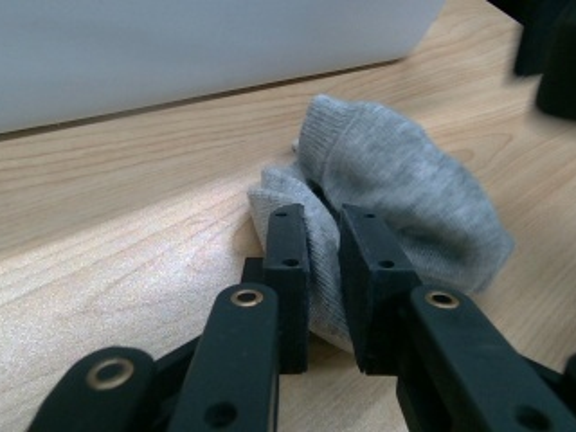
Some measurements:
Question: which of the spot at (521, 89) and the spot at (551, 364) does the camera see from farther away
Answer: Checking the spot at (521, 89) against the spot at (551, 364), the farther from the camera turns out to be the spot at (521, 89).

Question: Measure the spot at (157, 53) to the spot at (508, 175), straight line.
Answer: The 3D distance between the spot at (157, 53) and the spot at (508, 175) comes to 18.7cm.

Question: From this vantage point, how far off is the spot at (508, 175)?
Answer: The camera's distance to the spot at (508, 175) comes out to 21.4cm.

Question: Check: the spot at (135, 337) nearer than 20cm to camera? Write 1 for yes and 0 for no.
Answer: 1

